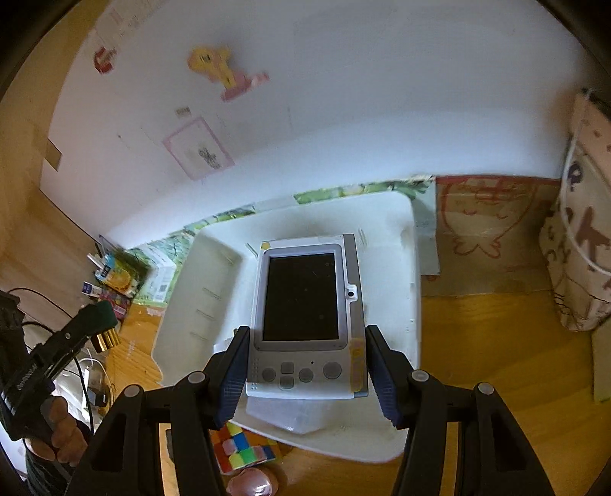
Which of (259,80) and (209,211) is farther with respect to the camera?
(209,211)

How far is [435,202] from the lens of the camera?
222mm

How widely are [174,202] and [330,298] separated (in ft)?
0.990

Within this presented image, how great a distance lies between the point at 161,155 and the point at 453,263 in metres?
0.376

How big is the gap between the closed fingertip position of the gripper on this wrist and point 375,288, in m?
0.163

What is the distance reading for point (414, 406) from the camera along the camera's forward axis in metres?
0.062

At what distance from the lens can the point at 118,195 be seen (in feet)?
0.962

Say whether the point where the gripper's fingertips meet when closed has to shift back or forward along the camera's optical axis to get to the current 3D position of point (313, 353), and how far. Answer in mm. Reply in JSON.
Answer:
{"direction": "back", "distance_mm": 31}

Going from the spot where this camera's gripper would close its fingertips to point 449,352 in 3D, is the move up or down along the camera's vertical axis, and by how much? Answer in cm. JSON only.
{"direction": "down", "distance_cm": 4.9}

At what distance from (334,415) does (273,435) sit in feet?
0.275

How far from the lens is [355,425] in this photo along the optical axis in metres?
0.198

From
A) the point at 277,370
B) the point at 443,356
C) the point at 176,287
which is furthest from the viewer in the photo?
the point at 176,287

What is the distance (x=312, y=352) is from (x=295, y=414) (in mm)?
91

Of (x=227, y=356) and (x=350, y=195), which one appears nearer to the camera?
(x=227, y=356)

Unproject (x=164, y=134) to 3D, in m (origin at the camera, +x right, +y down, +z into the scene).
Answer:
(-0.162, -0.151, 0.194)

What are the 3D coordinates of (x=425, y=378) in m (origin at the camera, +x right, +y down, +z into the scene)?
(0.041, 0.038, 0.069)

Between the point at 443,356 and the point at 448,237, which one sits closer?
the point at 443,356

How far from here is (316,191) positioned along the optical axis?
0.247 meters

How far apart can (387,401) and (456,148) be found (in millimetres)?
209

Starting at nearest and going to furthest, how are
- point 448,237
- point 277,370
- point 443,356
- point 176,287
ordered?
point 277,370
point 443,356
point 448,237
point 176,287

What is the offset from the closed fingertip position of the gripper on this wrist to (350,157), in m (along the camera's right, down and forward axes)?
(0.037, -0.142, 0.073)

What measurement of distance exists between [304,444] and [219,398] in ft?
0.377

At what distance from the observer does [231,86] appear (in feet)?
0.488

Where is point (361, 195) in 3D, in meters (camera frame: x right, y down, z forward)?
(0.054, -0.078, 0.236)

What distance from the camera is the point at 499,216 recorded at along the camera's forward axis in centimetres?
20.9

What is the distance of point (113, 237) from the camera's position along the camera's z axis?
428 mm

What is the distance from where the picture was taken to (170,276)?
1.556 feet
